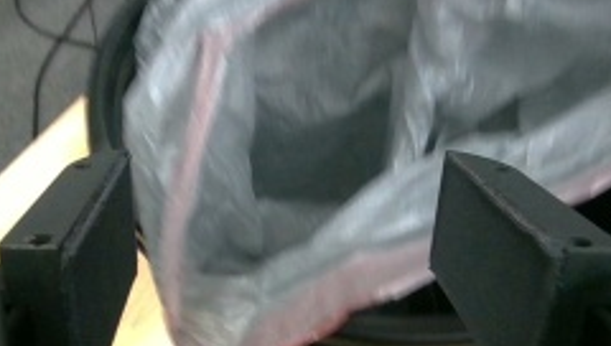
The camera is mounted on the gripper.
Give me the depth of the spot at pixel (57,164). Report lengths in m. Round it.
0.54m or so.
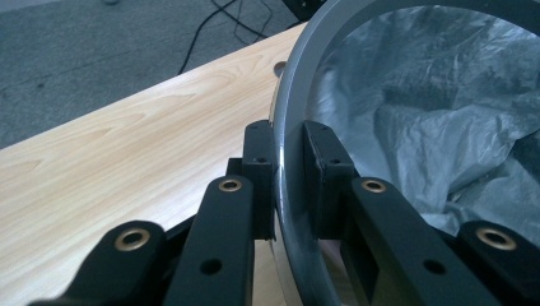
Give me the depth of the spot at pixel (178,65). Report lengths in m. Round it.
1.25m or so.
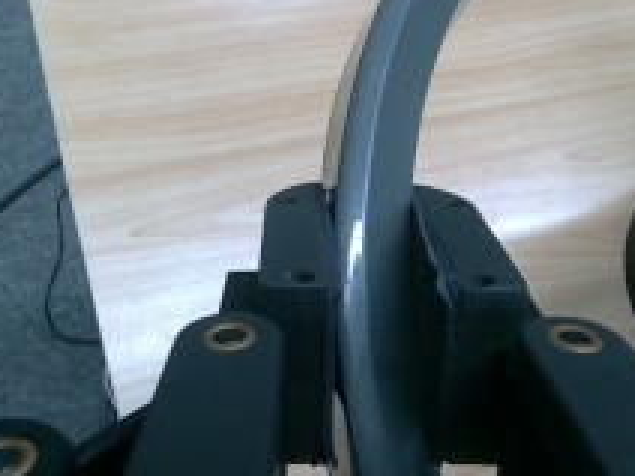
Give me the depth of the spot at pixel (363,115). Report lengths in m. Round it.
0.09m or so.
